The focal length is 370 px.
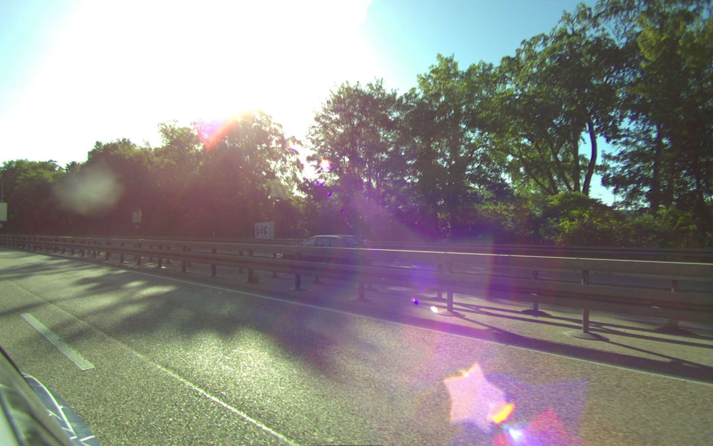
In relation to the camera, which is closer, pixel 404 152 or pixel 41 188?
pixel 404 152

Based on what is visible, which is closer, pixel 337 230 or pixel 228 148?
pixel 337 230

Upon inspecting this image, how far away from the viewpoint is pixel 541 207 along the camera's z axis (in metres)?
21.0

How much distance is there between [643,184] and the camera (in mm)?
18708

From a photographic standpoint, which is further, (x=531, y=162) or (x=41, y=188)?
(x=41, y=188)

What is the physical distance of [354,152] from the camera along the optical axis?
27.2 metres

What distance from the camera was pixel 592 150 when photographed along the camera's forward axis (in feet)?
83.7

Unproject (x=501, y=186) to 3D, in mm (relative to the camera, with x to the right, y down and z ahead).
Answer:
(8756, -2007, 21557)

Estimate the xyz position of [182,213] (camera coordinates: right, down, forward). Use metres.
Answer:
(-23.67, -1.11, 52.00)

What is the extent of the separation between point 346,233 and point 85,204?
48.9 m

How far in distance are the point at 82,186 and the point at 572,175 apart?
63459 mm

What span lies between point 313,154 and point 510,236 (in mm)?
16014

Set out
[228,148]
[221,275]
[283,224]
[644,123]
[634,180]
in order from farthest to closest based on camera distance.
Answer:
[283,224], [228,148], [644,123], [634,180], [221,275]

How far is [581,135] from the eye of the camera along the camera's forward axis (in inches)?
992

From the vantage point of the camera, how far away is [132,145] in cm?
6434

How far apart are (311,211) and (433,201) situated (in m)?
14.4

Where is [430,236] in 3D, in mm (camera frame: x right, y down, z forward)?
(5487, 982, 25712)

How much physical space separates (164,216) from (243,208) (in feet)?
62.1

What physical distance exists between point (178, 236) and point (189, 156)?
11.1 meters

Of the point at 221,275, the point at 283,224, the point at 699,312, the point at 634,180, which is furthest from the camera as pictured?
the point at 283,224

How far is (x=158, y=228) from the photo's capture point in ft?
164

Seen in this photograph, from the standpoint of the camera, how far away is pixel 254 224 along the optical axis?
38.0 metres

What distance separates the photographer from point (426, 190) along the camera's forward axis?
22246 mm
